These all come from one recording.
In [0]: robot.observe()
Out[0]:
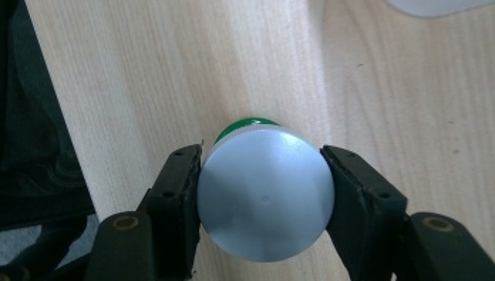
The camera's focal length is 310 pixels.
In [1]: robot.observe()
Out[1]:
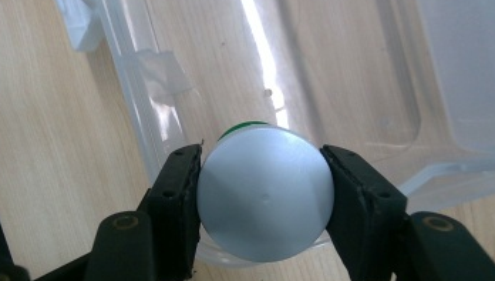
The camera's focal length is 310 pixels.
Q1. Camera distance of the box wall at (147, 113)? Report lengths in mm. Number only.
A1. 227

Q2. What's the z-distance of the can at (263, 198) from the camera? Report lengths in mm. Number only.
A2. 84

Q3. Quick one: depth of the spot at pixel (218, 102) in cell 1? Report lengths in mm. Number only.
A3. 230

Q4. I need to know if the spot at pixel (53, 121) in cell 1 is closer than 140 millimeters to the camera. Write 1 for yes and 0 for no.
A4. 0

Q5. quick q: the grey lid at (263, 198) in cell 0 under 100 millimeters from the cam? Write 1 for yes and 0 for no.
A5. 1

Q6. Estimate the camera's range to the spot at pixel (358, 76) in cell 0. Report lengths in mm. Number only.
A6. 143

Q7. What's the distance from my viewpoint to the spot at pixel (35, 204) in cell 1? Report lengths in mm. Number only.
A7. 222

